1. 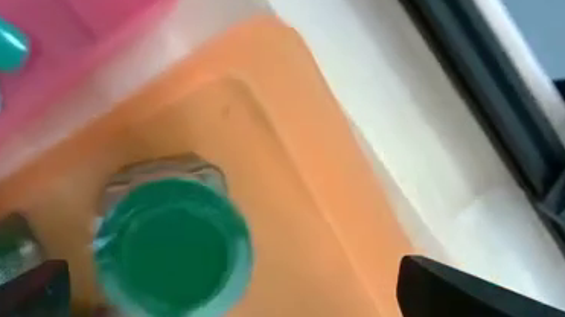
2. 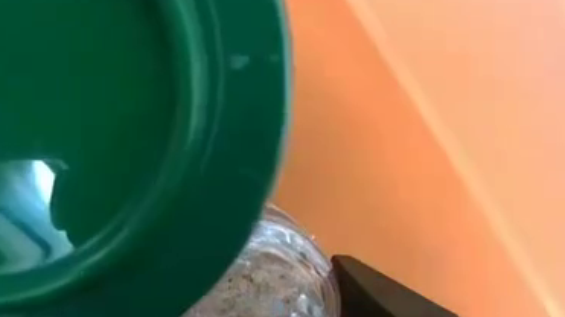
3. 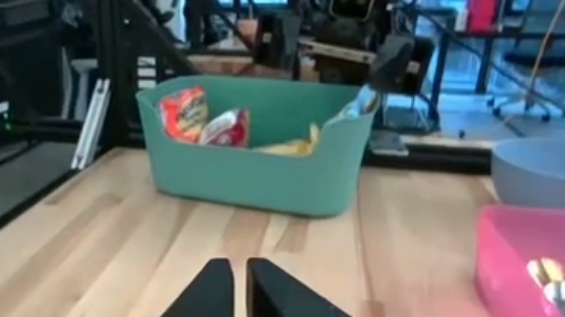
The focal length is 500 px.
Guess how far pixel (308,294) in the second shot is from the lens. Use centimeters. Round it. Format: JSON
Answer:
{"value_cm": 9}
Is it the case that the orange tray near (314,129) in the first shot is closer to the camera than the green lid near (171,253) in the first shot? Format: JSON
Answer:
{"value": false}
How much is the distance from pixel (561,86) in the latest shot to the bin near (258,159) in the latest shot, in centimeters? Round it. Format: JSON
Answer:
{"value_cm": 476}
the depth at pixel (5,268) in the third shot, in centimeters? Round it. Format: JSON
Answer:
{"value_cm": 41}
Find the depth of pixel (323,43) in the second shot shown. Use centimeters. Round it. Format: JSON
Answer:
{"value_cm": 15}
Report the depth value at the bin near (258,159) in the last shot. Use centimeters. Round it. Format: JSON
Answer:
{"value_cm": 55}
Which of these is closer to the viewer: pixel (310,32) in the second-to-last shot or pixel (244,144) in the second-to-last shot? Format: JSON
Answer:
{"value": "pixel (244,144) in the second-to-last shot"}
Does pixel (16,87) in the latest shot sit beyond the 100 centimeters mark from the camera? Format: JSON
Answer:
{"value": false}
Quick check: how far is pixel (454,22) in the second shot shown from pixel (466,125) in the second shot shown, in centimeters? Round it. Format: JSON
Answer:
{"value_cm": 3}
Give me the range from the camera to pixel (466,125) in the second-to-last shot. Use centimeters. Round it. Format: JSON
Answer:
{"value_cm": 16}
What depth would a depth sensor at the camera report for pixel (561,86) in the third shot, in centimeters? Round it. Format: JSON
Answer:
{"value_cm": 465}
